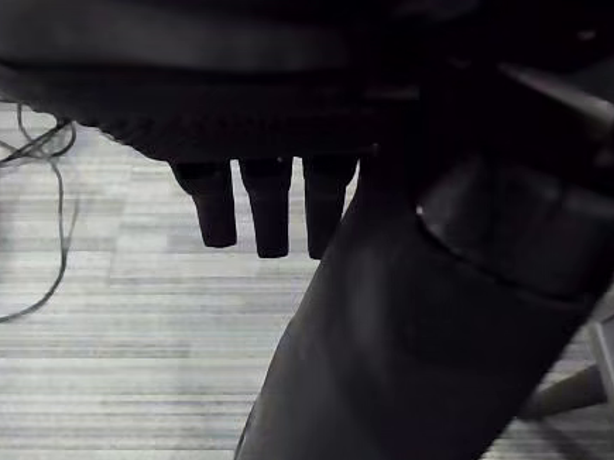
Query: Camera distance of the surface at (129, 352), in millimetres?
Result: Roughly 611 mm from the viewpoint.
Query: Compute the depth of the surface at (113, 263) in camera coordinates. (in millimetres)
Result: Somewhere near 697 mm.
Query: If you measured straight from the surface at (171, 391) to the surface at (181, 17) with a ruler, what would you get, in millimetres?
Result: Around 607 mm.
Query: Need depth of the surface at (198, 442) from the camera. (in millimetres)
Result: That's 535 mm.
